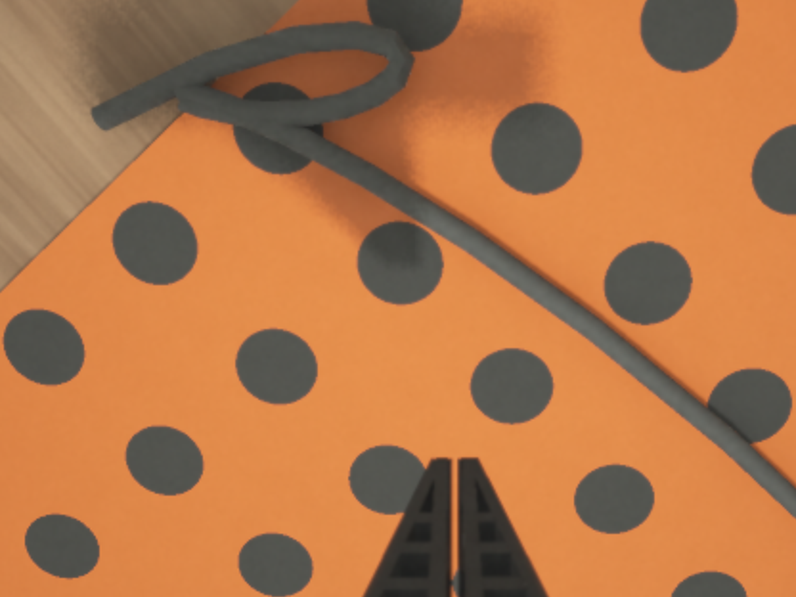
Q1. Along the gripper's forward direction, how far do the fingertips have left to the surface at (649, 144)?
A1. approximately 60mm

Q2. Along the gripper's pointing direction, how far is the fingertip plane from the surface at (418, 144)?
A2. approximately 63mm

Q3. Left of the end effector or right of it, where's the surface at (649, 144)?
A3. right

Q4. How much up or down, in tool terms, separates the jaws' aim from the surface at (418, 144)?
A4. 60mm up

